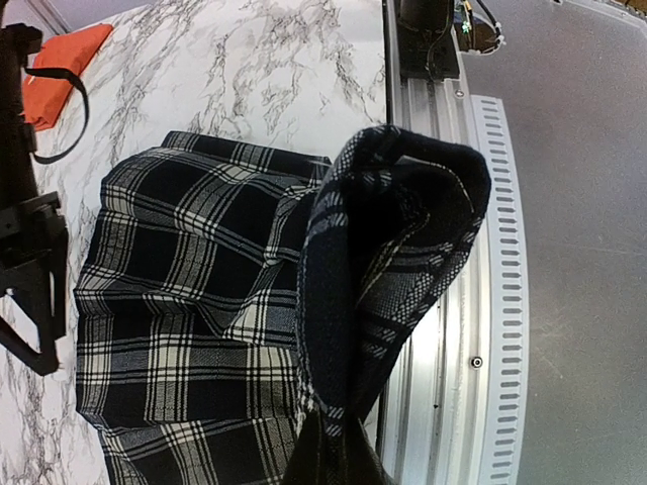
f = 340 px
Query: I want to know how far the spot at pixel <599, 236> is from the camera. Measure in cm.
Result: 27.4
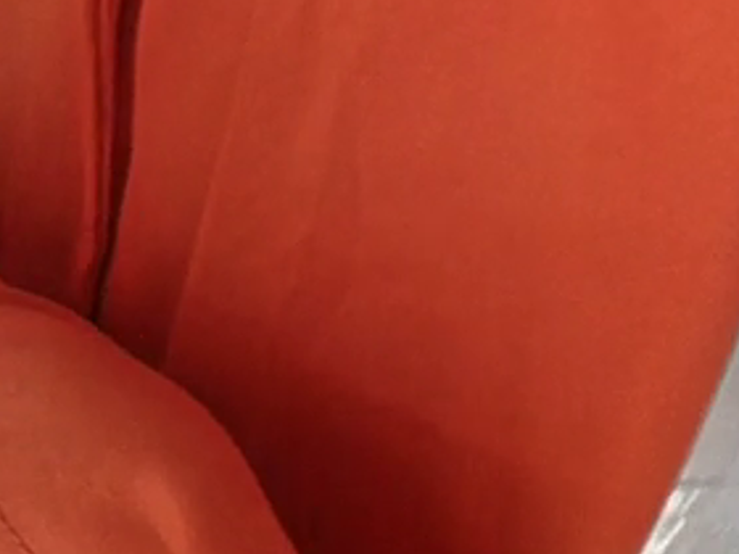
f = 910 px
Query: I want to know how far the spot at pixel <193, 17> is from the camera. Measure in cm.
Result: 17.2
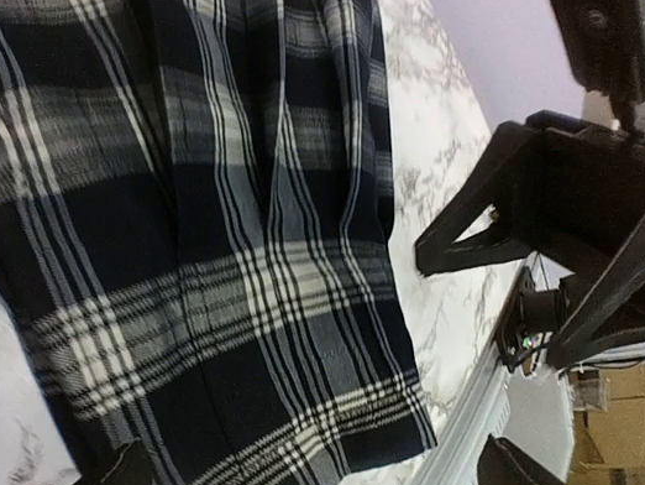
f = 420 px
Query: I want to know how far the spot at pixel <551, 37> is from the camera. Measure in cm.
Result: 55.0
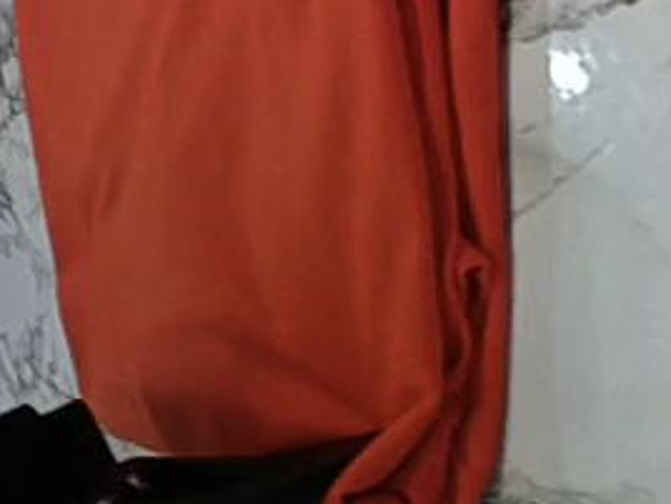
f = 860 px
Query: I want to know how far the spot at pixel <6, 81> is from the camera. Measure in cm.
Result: 47.4
